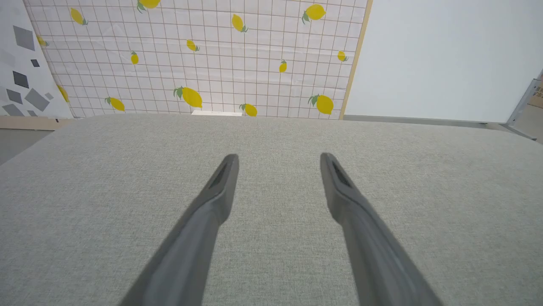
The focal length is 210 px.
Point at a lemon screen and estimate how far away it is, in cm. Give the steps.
Position in the image: (211, 63)
Edges: (46, 59), (353, 59)
Size in the image = 353 - 46 = 307 px
Physical size ≈ 126.6 cm
Depth = focal length * physical size / size in the image = 210 * 126.6 / 307 = 86.6 cm
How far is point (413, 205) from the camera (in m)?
0.237
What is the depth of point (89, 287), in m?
0.155
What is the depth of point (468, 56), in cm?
100.1
